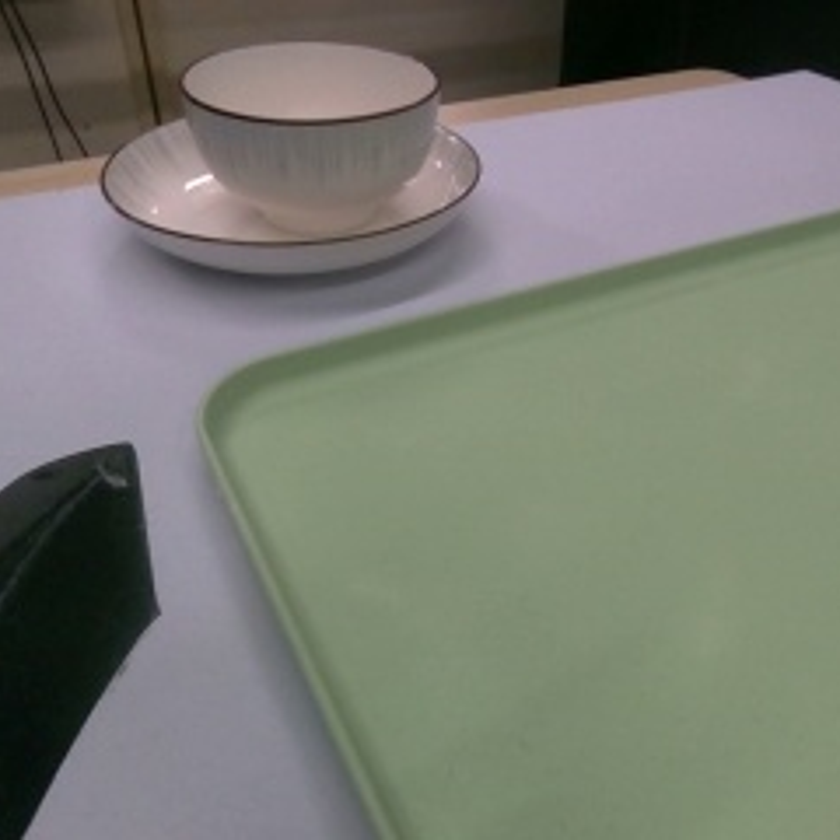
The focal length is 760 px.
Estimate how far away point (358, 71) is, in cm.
37.7
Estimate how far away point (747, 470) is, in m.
0.247
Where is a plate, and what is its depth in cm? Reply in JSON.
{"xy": [197, 211], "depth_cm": 37.9}
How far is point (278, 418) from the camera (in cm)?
25.8
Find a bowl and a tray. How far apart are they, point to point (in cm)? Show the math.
Bowl: at (292, 89), depth ≈ 38.1 cm
Tray: at (547, 477), depth ≈ 24.0 cm
Offset in the image plane ≈ 21.3 cm
Depth offset = 38.1 - 24.0 = 14.1 cm
Straight-line distance = √(offset in the image plane² + depth offset²) = √(21.3² + 14.1²) = 25.5 cm
